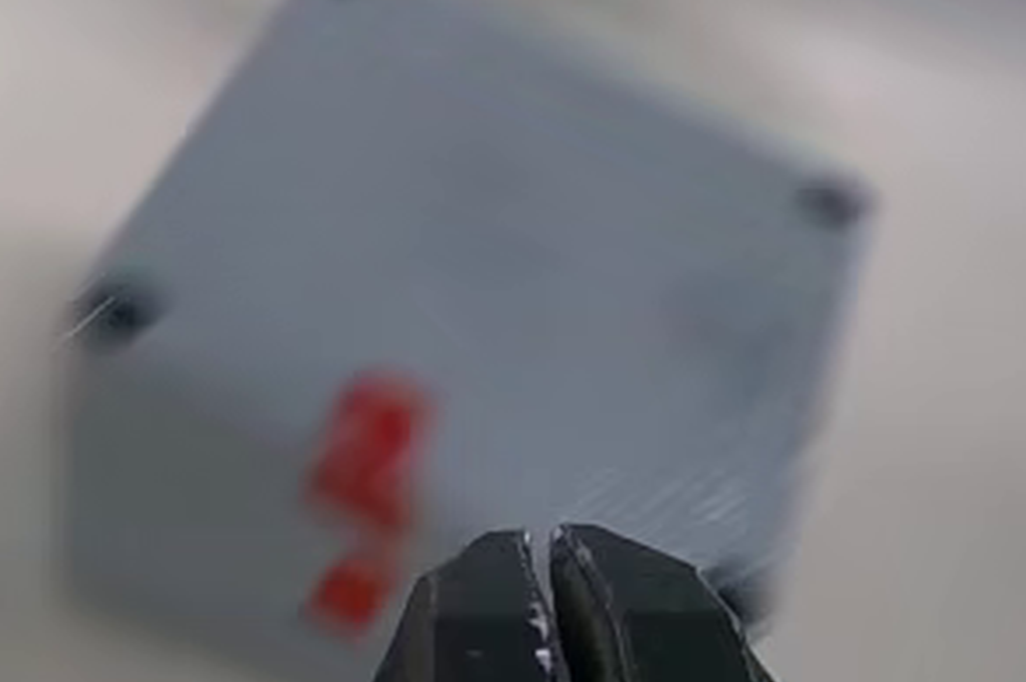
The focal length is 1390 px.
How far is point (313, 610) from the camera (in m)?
0.153
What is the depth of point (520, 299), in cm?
14.8
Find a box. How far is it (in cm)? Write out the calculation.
Location: (467, 347)
Endpoints: (127, 224), (797, 492)
Apparent size = √((797 - 127)² + (492 - 224)²) = 722 px
Real size ≈ 7.2 cm
Distance = focal length · real size / apparent size = 1390 · 7.2 / 722 = 13.9 cm
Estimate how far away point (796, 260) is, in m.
0.156
